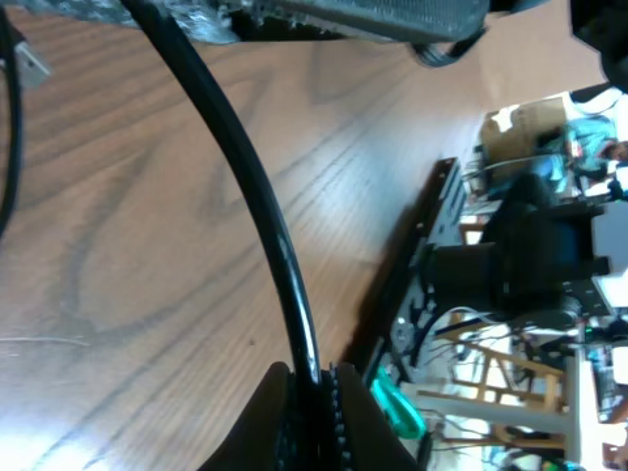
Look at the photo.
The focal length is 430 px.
Operator: Could you work out the distance between the surface at column 67, row 157 and the surface at column 561, row 249, in centimetres? Reply in plain English.
Robot: The estimated distance from the surface at column 561, row 249 to the surface at column 67, row 157 is 31.6 cm.
Operator: Find the distance between the surface at column 607, row 308 and the camera. Use centimetres. Reply in plain English.
Robot: The photo places the surface at column 607, row 308 at a depth of 30.4 cm.
Operator: So how far away from us is the surface at column 67, row 157 in this picture, in centimetres? Reply in plain English.
Robot: The camera is separated from the surface at column 67, row 157 by 17.0 cm.
Operator: Which is farther from the spot the photo was taken from, the surface at column 245, row 254 or the surface at column 107, row 244? Reply in plain English.
Robot: When the surface at column 245, row 254 and the surface at column 107, row 244 are compared by camera distance, the farther is the surface at column 245, row 254.
Operator: how far away is the surface at column 79, row 73 from the camera in this shot
Use centimetres. Reply in plain English.
Robot: The distance between the lens and the surface at column 79, row 73 is 17.7 cm.
Operator: What's the distance from my viewpoint to the surface at column 561, row 249, in centimetres? Reply in plain English.
Robot: The camera's distance to the surface at column 561, row 249 comes out to 30.9 cm.
